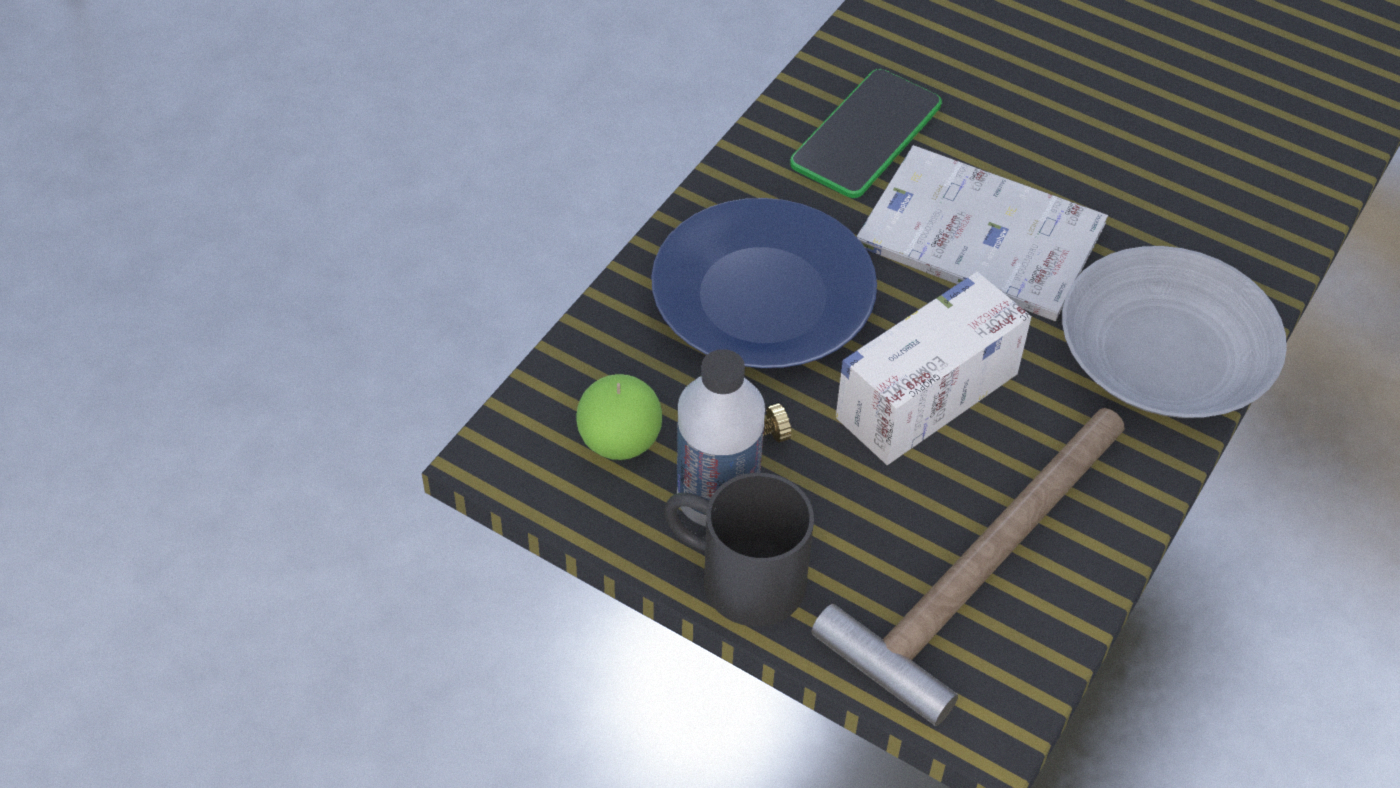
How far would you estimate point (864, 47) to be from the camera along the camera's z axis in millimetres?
1753

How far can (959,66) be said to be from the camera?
1739mm

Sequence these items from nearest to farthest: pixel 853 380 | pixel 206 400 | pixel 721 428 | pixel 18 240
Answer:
pixel 721 428 < pixel 853 380 < pixel 206 400 < pixel 18 240

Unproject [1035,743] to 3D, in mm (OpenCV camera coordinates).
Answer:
(233, 243, 1318)

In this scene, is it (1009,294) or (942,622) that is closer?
(942,622)

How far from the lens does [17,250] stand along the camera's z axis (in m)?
2.677

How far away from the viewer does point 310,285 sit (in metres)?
2.647

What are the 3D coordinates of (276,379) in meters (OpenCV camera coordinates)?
(-0.568, -0.019, 2.544)

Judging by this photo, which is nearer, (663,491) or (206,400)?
(663,491)

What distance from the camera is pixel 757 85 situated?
9.551 ft

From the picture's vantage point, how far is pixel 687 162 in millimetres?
2807

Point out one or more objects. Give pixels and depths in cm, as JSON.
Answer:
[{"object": "book", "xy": [982, 230], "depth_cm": 160.0}, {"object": "hammer", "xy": [961, 581], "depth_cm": 136.8}]

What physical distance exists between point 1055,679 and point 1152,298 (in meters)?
0.372

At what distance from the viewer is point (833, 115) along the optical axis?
1.685 meters

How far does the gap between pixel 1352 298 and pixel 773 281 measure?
139.2 cm

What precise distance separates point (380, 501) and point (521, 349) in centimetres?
30.2

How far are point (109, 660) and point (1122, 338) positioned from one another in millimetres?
1336

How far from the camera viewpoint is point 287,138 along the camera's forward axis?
111.14 inches
